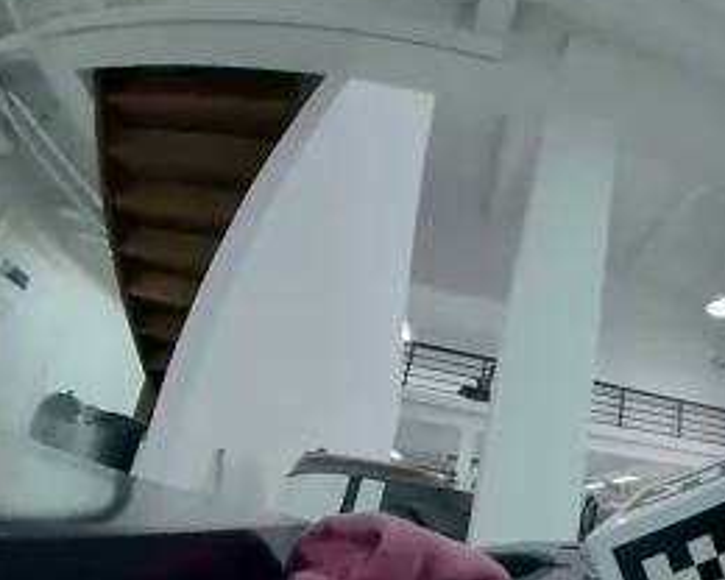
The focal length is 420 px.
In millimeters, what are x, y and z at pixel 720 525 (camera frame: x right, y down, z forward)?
(112, 77, 89)

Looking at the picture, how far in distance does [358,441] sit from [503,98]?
2548 millimetres

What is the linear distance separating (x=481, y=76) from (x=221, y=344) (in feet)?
4.04

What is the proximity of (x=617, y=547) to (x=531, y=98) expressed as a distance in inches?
65.96

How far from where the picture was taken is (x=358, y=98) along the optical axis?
1909 millimetres

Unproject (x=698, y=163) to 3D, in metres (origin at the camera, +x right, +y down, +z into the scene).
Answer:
(1.156, -0.558, 1.241)

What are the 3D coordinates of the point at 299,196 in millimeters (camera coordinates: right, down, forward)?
(-228, -329, 1653)

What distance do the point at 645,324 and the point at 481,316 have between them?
9.295 feet

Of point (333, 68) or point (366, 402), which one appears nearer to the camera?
point (333, 68)

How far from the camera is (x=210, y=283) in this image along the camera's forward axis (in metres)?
1.37

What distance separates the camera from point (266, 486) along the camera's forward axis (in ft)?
5.59

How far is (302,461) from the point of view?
1420 millimetres

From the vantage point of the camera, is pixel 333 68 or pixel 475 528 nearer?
pixel 475 528

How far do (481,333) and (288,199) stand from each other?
5747 millimetres

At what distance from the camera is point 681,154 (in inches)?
49.63

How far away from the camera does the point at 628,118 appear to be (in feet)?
4.32

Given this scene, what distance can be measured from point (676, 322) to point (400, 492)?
686.9 centimetres

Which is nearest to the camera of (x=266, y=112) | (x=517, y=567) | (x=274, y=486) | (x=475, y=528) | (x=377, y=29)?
(x=517, y=567)

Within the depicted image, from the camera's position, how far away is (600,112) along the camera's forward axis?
1241 millimetres

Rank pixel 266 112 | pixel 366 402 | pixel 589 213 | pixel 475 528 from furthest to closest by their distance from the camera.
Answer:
pixel 366 402, pixel 266 112, pixel 589 213, pixel 475 528

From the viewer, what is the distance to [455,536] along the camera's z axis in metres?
1.08

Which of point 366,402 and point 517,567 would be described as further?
point 366,402

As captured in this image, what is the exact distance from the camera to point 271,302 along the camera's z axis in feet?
5.27
